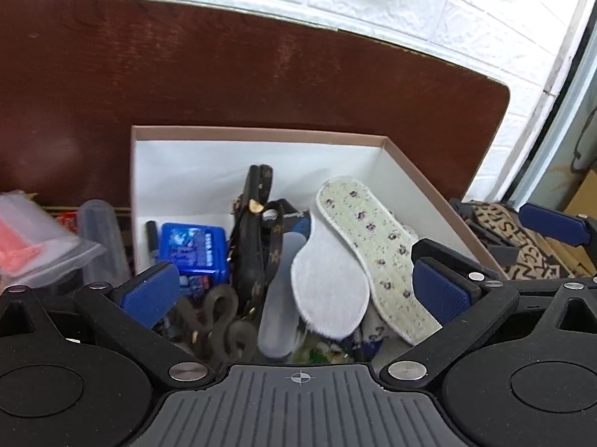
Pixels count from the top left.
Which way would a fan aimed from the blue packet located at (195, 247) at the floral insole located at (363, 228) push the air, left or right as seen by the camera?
right

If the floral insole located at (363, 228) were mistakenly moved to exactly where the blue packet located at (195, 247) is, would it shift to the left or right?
left

